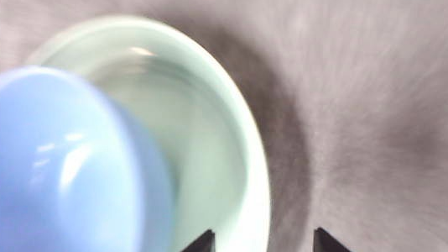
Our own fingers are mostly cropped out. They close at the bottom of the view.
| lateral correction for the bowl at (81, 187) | left |
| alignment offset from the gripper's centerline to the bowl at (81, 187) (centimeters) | left 10.8, down 3.0 |
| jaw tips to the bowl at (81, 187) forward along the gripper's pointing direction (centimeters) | 9.8 |
